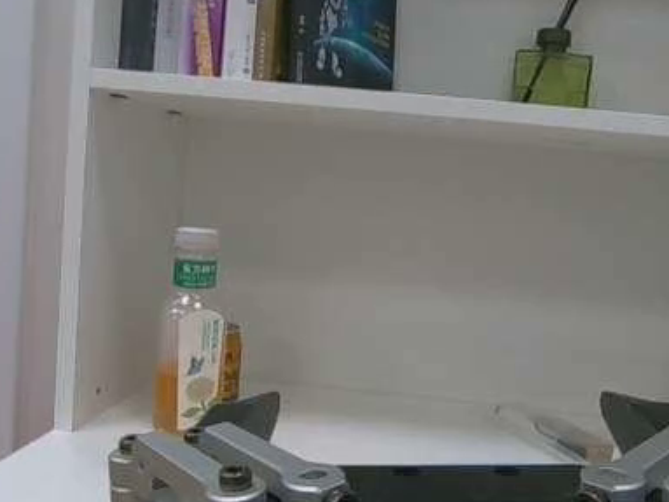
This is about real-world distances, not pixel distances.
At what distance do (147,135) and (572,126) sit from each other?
45.2 centimetres

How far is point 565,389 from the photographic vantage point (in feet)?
2.71

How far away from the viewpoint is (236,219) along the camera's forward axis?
87.5cm

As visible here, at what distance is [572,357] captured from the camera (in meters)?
0.82

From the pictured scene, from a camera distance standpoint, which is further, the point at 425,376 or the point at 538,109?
the point at 425,376

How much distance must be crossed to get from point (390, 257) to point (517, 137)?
227mm

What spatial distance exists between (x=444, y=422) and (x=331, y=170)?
1.076ft

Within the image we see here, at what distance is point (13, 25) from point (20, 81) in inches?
2.73

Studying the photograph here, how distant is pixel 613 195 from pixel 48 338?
29.18 inches

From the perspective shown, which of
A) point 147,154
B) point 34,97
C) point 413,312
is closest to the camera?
point 147,154

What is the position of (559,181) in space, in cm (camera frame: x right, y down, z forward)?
(27.1, -8.4, 80.5)

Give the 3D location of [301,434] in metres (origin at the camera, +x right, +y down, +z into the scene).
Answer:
(-0.032, 0.186, 0.706)

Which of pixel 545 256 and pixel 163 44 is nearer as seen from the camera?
pixel 163 44

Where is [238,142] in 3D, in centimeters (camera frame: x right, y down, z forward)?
(-11.6, -13.3, 86.5)

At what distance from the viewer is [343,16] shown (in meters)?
0.71

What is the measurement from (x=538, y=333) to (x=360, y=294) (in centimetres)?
22.4

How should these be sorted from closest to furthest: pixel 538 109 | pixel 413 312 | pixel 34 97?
pixel 538 109
pixel 413 312
pixel 34 97

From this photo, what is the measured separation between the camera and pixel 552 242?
0.81m

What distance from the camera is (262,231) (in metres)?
0.87

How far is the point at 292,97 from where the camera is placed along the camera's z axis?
2.019 feet

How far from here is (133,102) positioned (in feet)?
2.38

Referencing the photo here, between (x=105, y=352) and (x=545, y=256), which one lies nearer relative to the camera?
(x=105, y=352)

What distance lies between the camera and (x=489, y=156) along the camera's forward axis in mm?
816
